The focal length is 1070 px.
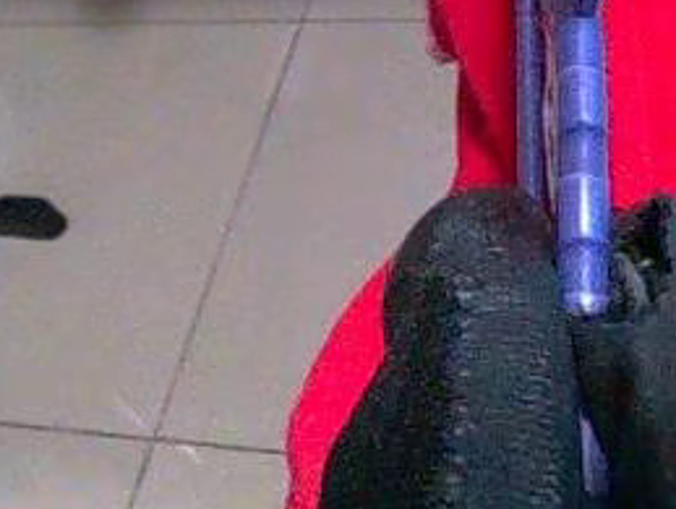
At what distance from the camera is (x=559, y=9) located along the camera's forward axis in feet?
0.29

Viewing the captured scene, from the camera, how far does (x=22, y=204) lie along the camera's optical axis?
47.00 inches

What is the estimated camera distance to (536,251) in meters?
0.08

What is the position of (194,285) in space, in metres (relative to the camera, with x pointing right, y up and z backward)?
(-0.142, -0.029, -1.103)

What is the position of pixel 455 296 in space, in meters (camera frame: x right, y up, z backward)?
(0.008, -0.003, -0.071)

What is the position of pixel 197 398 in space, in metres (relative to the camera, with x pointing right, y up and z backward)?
(-0.129, -0.133, -1.037)

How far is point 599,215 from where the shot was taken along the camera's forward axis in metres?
0.08

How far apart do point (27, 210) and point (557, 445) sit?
1180mm

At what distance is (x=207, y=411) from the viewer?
1.02m

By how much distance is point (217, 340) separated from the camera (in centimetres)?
106.2

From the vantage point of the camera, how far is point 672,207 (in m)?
0.08

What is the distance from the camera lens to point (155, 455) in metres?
1.02

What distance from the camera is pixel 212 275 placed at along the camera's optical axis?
1.10m
